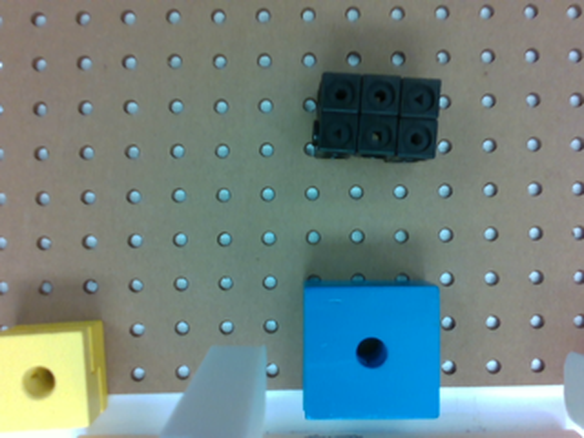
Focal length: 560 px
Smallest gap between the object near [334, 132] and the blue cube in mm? 65 millimetres
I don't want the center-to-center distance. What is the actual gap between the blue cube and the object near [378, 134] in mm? 63 millimetres
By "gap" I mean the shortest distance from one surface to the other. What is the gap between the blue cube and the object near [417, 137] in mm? 63 millimetres
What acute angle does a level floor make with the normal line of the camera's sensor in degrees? 89°
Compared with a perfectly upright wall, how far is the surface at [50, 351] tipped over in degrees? 88°
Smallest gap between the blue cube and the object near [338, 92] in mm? 86 millimetres
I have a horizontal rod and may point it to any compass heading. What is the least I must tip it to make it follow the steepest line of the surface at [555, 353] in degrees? 0°
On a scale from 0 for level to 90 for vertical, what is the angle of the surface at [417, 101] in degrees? 8°
